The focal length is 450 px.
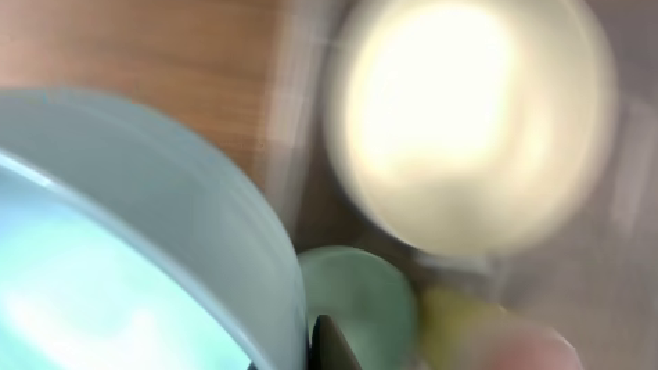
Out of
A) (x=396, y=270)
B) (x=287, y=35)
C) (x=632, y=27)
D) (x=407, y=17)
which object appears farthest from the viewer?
(x=632, y=27)

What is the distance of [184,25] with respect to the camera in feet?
1.028

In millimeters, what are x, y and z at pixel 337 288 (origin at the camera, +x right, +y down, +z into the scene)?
(6, 82, 356)

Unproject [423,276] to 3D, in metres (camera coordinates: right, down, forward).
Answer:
(0.080, 0.078, 0.389)

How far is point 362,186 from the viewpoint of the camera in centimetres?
29.2

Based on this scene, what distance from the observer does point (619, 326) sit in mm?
458

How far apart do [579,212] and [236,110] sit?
1.075 ft

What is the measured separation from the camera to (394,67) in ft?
0.993

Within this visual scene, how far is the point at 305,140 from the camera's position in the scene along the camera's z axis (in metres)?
0.346

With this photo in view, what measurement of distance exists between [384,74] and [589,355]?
1.187ft

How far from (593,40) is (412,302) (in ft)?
0.785

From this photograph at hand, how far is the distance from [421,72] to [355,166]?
9.0 centimetres

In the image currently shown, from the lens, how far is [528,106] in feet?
1.154

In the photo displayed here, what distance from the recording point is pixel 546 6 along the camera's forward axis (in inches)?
12.16

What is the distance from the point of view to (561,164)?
0.346 m

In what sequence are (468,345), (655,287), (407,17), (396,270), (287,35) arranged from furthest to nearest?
(655,287)
(396,270)
(287,35)
(468,345)
(407,17)

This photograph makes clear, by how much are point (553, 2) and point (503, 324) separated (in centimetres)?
21.9

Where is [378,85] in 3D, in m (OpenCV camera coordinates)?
(0.032, -0.065, 0.295)

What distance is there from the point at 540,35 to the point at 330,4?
0.507 feet

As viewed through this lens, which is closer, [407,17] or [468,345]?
[407,17]

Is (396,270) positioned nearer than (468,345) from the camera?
No

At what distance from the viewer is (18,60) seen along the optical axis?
0.943 feet

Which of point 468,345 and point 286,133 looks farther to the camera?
point 286,133
